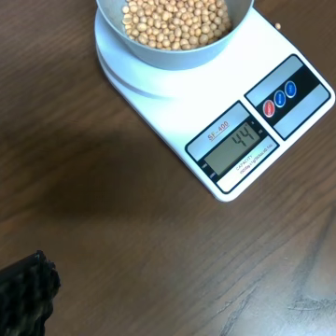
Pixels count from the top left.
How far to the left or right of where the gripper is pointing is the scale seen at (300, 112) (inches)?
3.7 to the right

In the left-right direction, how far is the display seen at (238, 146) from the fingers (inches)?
1.3 to the right

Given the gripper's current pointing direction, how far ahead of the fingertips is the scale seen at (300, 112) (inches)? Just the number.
8.0

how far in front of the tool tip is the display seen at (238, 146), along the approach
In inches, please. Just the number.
7.0

